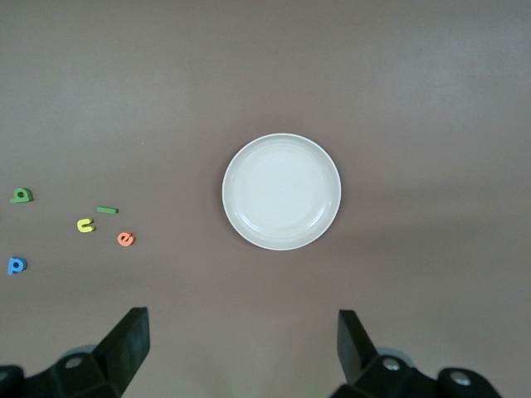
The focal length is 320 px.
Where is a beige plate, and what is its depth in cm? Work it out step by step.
Position in the image: (282, 191)
Edges: (221, 191), (341, 191)
Size in the image = 341 - 221 = 120 px
True size ~ 19.9 cm
Distance = focal length * true size / size in the image = 320 * 19.9 / 120 = 53.1 cm
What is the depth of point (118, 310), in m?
0.601
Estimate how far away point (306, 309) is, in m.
0.604
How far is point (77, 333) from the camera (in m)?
0.611
